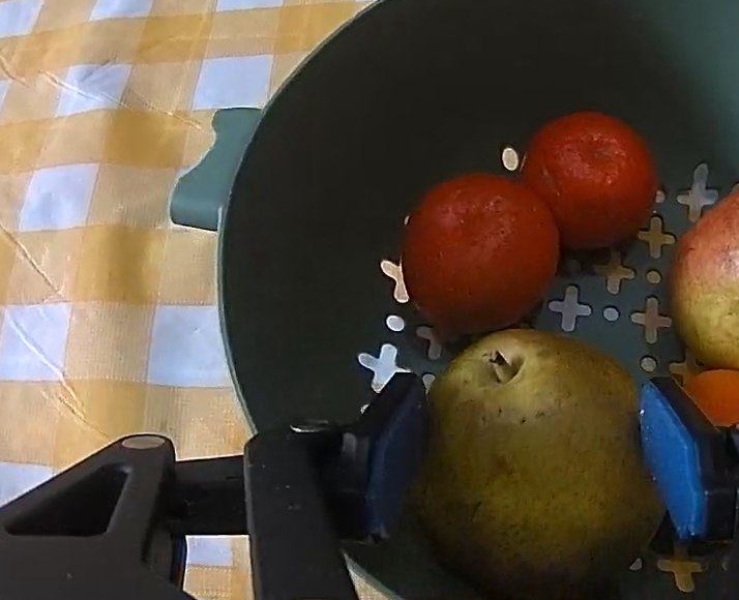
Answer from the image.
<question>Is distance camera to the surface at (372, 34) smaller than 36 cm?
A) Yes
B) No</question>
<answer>A</answer>
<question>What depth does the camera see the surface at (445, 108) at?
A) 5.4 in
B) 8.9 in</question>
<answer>B</answer>
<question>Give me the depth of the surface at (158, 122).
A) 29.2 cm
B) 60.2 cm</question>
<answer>A</answer>
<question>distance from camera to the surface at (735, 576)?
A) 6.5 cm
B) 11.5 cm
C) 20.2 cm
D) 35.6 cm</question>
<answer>A</answer>
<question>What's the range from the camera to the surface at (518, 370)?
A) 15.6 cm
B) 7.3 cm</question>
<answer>A</answer>
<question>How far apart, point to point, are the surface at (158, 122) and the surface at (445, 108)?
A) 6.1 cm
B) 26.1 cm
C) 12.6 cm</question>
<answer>C</answer>
